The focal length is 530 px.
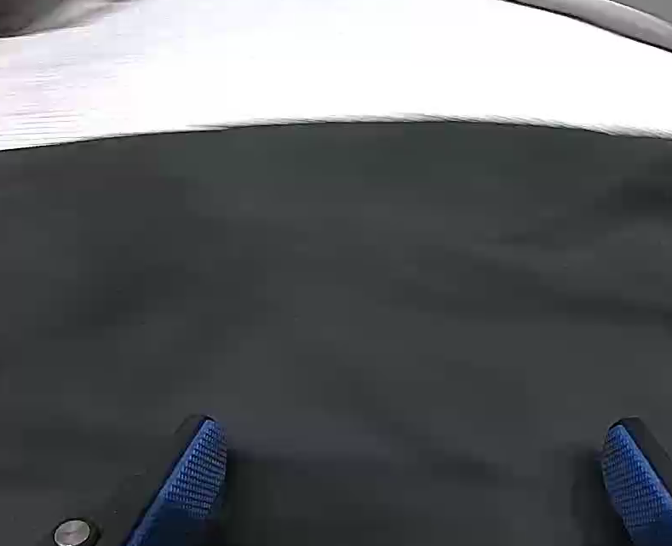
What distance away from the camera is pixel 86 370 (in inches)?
7.18

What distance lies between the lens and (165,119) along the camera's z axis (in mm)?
327

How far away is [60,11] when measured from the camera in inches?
20.74

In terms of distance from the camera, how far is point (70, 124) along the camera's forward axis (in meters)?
0.341

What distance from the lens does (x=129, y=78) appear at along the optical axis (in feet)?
1.247
